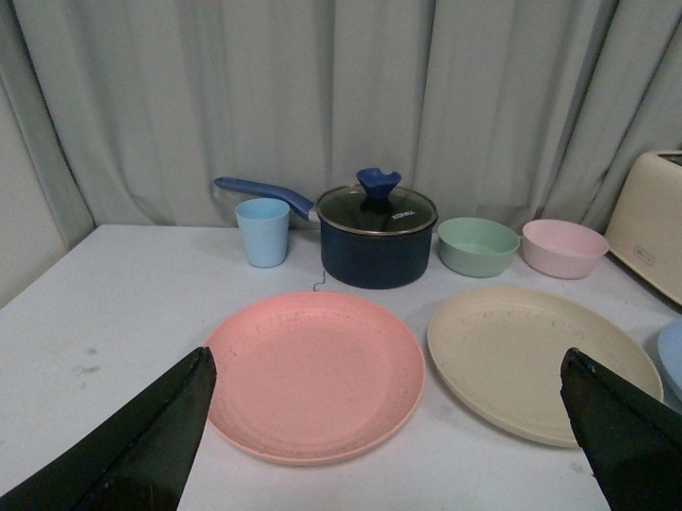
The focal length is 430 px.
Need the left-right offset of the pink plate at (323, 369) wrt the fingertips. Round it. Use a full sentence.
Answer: The lateral move that lines the hand up with the pink plate at (323, 369) is 3 cm left.
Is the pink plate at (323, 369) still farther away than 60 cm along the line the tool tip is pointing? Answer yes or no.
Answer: No.
